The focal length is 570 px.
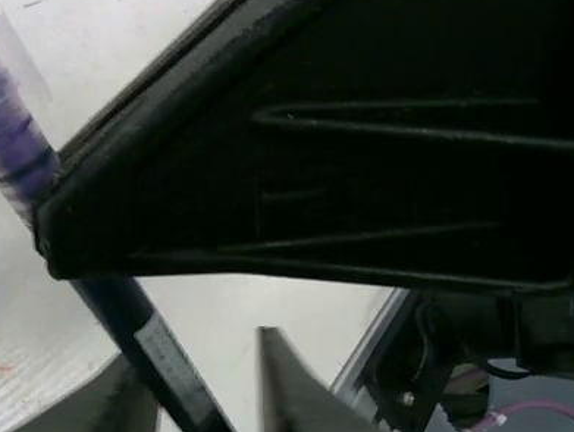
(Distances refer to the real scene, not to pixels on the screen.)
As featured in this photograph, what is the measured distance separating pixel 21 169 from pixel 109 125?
0.046 feet

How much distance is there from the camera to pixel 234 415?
1.001 feet

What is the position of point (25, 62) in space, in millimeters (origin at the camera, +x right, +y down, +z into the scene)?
(-122, -71, 261)

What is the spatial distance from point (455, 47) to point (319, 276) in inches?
1.48

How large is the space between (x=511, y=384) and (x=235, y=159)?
1.707 feet

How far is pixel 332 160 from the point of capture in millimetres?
83

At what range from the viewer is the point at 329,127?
0.265 feet

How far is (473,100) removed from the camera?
8.2 centimetres

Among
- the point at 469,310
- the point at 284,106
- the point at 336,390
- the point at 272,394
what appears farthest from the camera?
the point at 469,310

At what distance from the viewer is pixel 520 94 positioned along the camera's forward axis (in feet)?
0.271

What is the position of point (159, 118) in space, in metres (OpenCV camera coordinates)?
(-0.017, -0.013, 0.076)

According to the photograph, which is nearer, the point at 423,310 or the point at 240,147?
the point at 240,147

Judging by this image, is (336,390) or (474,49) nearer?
(474,49)

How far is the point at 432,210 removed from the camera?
88 millimetres

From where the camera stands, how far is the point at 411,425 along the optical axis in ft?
1.322

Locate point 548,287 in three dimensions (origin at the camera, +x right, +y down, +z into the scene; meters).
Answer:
(0.041, 0.011, 0.091)

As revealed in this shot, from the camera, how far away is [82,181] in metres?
0.078

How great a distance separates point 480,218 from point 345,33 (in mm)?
36

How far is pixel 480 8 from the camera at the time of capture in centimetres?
7.7

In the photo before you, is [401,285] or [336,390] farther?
[336,390]

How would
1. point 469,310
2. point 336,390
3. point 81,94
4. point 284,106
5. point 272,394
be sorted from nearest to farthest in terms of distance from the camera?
point 284,106, point 272,394, point 81,94, point 336,390, point 469,310
